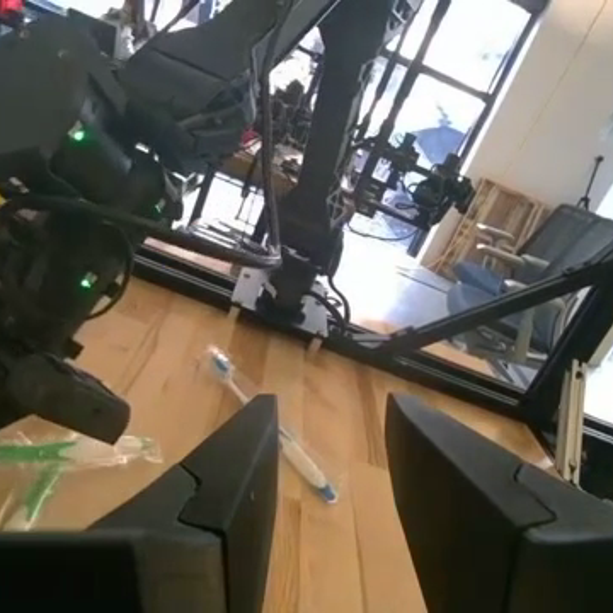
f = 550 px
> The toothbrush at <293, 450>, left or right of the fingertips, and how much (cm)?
0.6 left
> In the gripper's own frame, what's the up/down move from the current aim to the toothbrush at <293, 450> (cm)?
21.1 down
